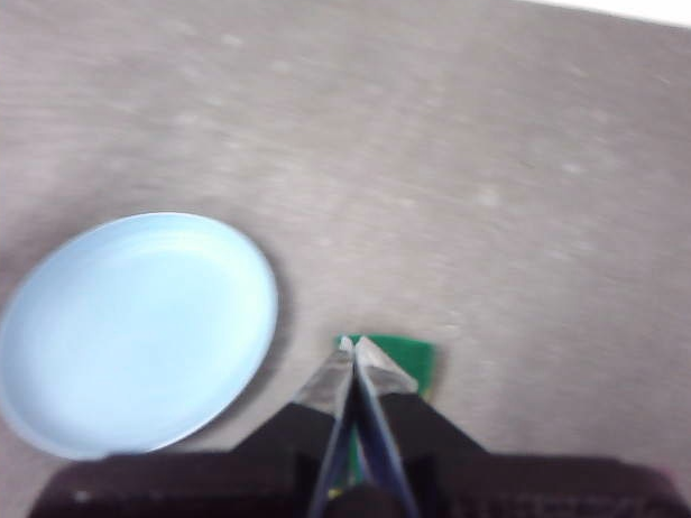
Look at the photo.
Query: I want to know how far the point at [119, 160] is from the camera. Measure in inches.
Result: 19.9 in.
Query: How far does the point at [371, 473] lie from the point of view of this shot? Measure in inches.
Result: 4.0 in.
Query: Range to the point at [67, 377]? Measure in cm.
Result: 36.4 cm.
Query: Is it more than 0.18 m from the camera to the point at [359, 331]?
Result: Yes.
